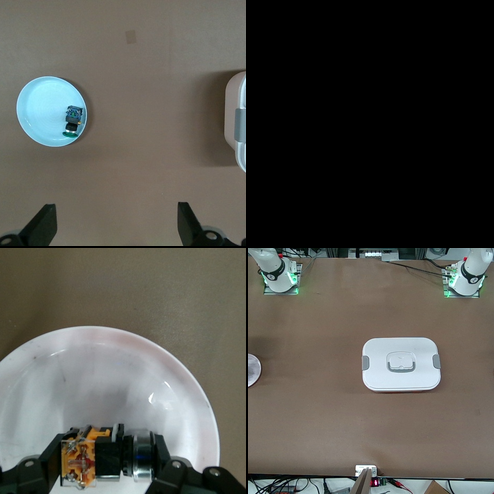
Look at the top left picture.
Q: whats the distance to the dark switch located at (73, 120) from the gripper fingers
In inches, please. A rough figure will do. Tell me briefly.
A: Looks like 15 in.
